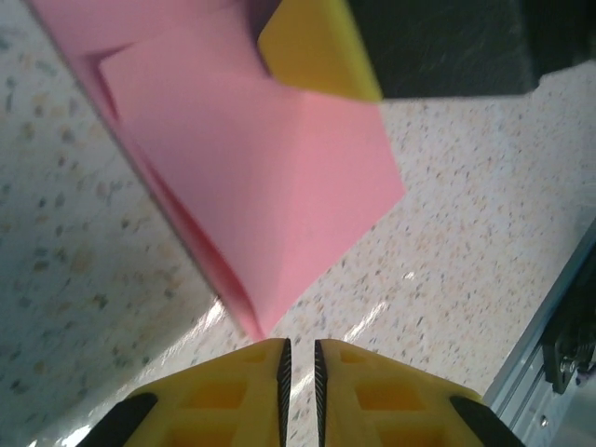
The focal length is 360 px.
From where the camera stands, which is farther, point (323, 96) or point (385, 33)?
point (323, 96)

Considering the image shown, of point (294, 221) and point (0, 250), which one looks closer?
point (0, 250)

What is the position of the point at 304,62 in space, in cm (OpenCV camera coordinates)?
(0.2, -4.2, 9.5)

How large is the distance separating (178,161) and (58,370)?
5.9 cm

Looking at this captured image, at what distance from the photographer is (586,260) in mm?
347

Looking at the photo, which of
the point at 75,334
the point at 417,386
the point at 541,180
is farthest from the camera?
the point at 541,180

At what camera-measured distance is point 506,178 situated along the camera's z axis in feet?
0.737

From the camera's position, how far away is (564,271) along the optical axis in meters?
0.314

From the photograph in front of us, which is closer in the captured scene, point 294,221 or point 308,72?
point 308,72

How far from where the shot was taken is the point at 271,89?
115 mm

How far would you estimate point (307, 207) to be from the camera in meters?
0.129

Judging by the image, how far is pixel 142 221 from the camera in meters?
0.095

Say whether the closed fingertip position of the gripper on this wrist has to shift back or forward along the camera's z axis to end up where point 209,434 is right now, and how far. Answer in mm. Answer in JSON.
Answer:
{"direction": "back", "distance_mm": 36}

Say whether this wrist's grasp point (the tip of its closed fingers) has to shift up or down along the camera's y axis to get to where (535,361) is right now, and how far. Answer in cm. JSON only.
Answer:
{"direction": "down", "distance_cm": 7.8}

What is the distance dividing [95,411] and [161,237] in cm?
4.8

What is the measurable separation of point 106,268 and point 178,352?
3.3 cm

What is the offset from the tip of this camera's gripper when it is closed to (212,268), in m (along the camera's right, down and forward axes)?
(-0.027, -0.021, 0.016)

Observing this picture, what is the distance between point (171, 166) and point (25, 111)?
33 millimetres

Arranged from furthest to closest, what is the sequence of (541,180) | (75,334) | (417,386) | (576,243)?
(576,243) → (541,180) → (75,334) → (417,386)

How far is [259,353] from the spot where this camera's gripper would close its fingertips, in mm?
18

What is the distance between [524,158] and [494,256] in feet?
0.232

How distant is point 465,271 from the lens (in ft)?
0.670

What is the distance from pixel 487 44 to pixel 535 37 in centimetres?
1.1

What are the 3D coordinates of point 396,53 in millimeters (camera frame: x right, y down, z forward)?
(22, -38, 80)

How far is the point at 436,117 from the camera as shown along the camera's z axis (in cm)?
17.2

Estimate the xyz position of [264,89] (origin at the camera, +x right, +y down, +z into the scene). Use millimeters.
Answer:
(-10, -42, 113)

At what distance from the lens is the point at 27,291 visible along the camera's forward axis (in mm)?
81
